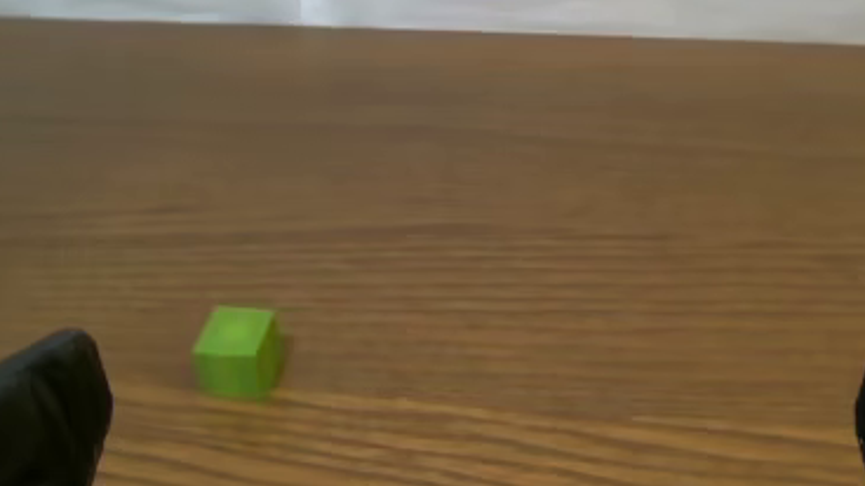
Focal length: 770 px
(1) In this wrist-cam shot, is the green cube seen at column 238, row 348 on the left or the right side of the fingers?
Solution: Left.
(2) find the forward offset of the green cube seen at column 238, row 348 from the fingertips along the approach axis
Solution: Approx. 0.156 meters.
